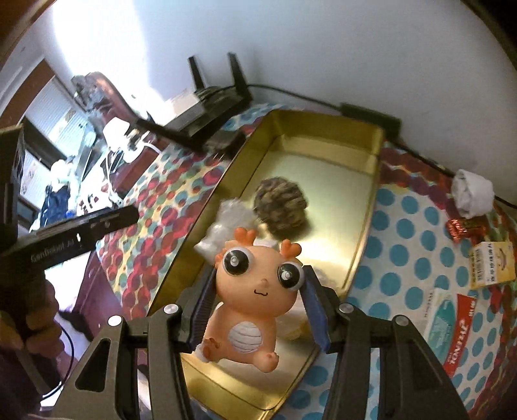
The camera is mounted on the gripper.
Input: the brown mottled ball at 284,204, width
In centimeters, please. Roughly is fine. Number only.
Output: 5
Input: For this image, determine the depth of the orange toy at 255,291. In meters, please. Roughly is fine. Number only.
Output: 0.10
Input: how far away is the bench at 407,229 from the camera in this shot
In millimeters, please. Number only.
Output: 174
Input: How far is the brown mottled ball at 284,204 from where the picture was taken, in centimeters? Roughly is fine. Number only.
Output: 17
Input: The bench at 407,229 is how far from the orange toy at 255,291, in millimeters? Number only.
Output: 185
